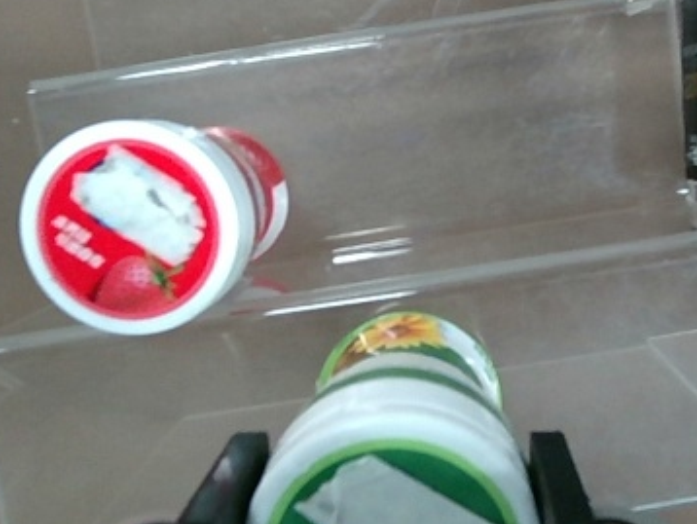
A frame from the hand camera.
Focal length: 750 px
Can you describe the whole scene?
Two round containers are seen from above, along with a long, clear plastic tray. The one with a red and white top is at the left end of the tray, and the green and white one is at the bottom of the view between two black gripper fingers. Below everything is a grayish-brown surface.
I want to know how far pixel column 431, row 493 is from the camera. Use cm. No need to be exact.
13 cm
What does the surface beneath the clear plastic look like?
A grayish-brown floor with tile-like lines
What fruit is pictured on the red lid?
A strawberry is printed near the bottom of the red lid.
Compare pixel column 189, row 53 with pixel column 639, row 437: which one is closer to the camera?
Pixel column 639, row 437
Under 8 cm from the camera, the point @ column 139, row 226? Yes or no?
No
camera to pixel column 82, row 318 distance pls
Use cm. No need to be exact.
20 cm
